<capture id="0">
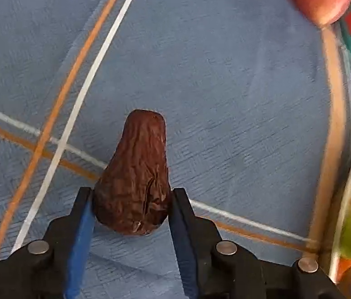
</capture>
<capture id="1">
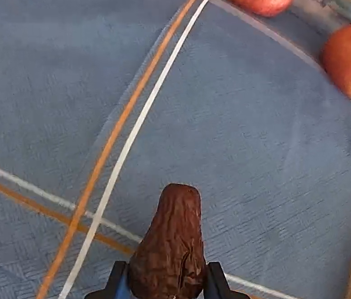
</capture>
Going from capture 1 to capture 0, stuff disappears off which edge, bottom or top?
top
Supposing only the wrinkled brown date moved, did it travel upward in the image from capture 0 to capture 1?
no
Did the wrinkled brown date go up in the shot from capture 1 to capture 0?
yes
